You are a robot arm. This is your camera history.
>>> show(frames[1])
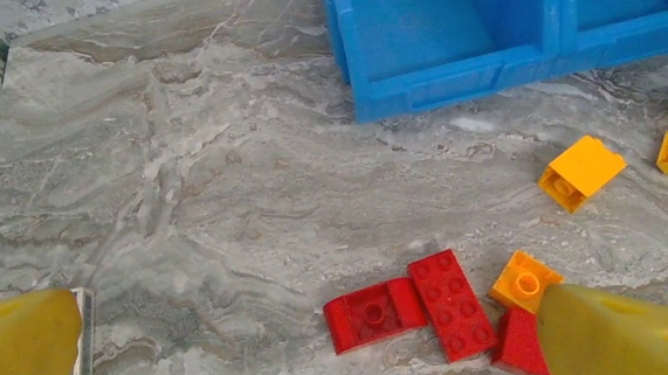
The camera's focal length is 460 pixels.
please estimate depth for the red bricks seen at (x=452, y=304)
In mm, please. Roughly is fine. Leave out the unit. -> 288
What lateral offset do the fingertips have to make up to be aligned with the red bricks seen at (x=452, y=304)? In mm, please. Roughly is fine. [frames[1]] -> right 93
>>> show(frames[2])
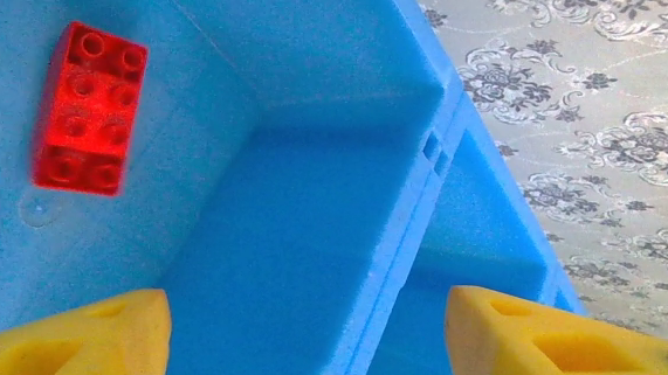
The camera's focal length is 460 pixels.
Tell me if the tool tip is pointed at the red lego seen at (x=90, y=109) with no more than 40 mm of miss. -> no
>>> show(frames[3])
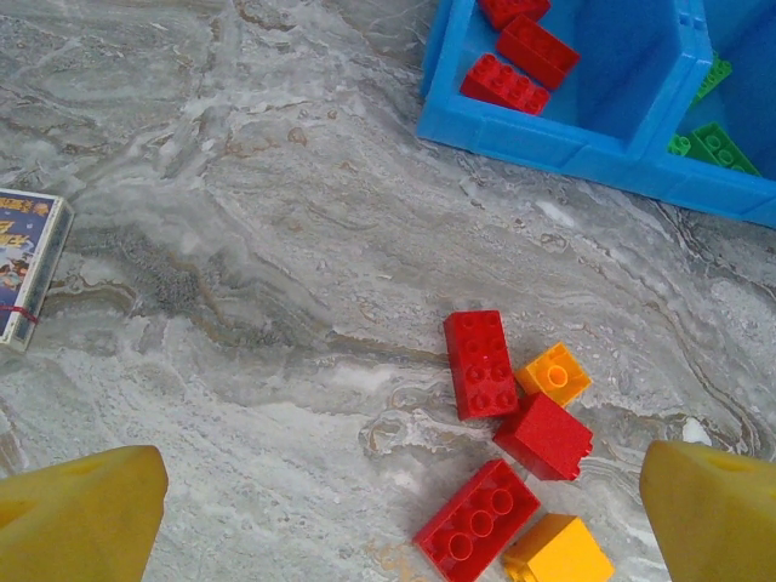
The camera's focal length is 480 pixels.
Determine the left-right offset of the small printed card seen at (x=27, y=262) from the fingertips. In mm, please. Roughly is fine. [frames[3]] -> left 200
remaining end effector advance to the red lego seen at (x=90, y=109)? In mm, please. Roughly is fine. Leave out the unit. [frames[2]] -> 94
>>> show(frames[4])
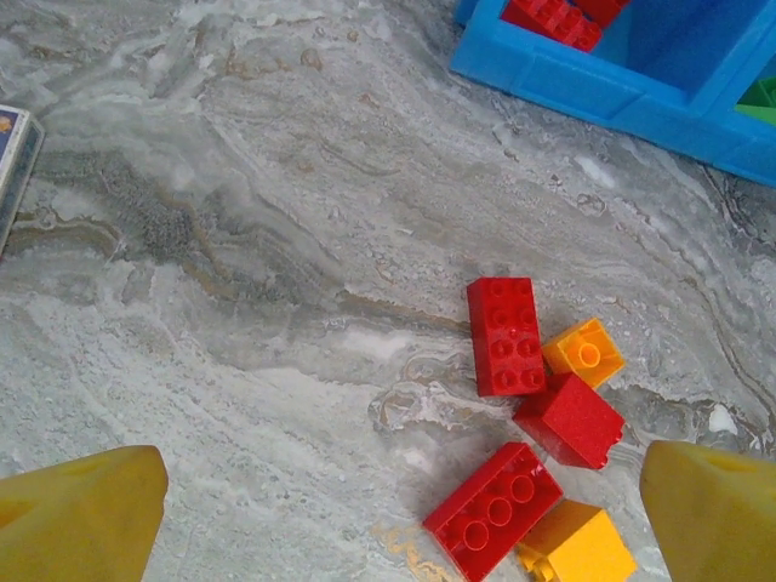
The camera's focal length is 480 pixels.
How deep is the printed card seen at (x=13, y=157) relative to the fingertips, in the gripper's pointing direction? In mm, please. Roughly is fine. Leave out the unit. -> 152
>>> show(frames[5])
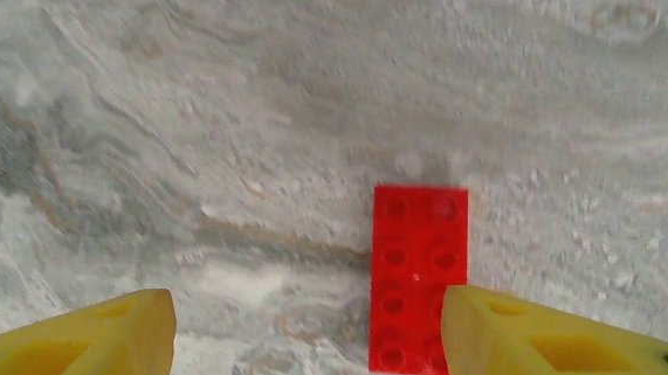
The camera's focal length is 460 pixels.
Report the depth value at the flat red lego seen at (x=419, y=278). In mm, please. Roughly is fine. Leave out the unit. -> 153
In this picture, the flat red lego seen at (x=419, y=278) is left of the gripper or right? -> right
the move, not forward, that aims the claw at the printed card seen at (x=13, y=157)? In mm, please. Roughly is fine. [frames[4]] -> left 179, then up 34
